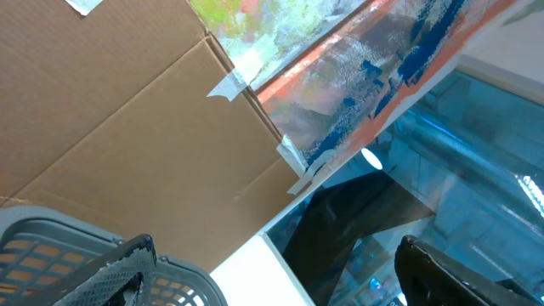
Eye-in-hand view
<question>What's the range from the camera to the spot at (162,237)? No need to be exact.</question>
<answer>Roughly 67 cm.</answer>
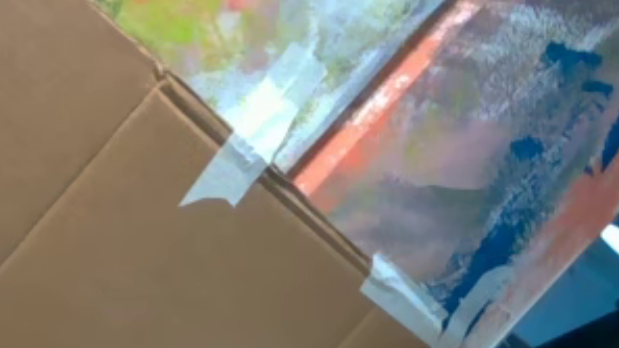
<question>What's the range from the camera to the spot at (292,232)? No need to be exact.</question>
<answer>Roughly 63 cm.</answer>
